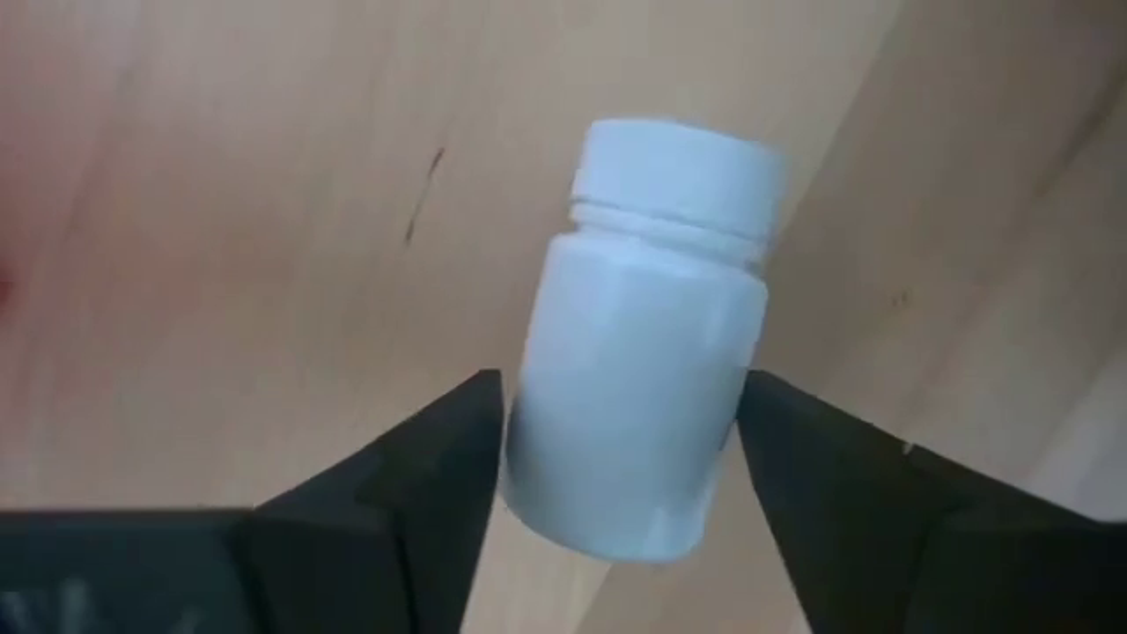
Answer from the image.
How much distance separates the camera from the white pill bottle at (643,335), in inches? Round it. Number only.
3
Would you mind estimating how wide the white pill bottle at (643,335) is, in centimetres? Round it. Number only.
4
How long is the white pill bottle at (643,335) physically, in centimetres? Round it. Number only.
7
